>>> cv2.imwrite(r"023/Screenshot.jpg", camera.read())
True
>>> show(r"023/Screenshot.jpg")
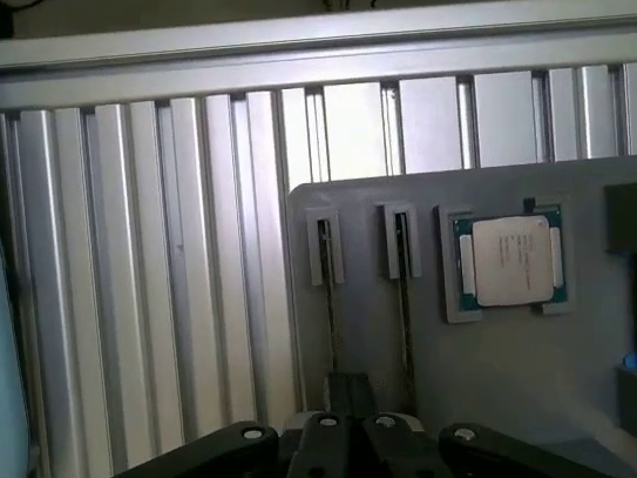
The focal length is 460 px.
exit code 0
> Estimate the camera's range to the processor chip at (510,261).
around 223 millimetres
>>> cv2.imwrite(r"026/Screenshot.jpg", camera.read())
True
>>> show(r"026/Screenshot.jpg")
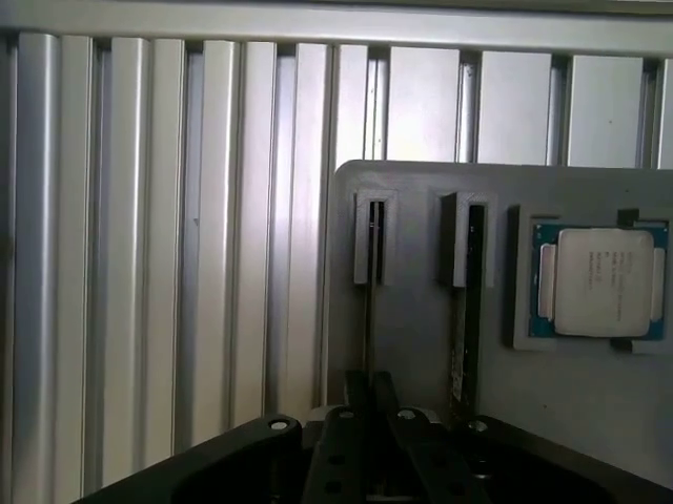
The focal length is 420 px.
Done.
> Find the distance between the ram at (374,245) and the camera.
around 151 millimetres
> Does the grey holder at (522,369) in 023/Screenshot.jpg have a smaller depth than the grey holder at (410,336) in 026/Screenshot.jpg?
nope
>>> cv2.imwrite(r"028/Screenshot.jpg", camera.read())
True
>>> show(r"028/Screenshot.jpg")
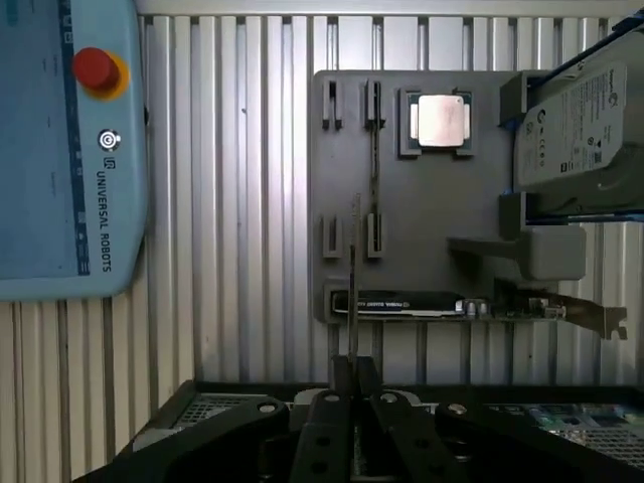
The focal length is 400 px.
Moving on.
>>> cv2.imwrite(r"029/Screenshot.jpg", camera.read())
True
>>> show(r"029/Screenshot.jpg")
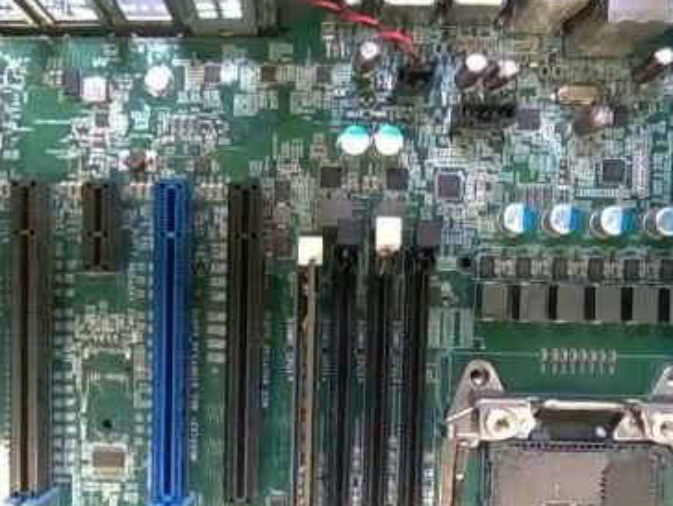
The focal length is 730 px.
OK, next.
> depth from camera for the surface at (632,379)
around 214 millimetres
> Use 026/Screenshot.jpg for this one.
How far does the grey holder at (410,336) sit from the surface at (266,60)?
around 134 millimetres
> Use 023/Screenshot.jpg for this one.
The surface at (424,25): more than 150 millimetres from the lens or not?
yep
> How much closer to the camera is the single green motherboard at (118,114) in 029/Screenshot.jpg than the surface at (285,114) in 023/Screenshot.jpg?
34 millimetres
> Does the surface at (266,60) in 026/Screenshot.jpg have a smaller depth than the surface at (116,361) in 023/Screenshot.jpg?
yep
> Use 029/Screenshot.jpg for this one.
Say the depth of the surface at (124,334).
around 206 millimetres
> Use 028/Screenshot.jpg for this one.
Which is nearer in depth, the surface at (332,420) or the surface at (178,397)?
the surface at (332,420)
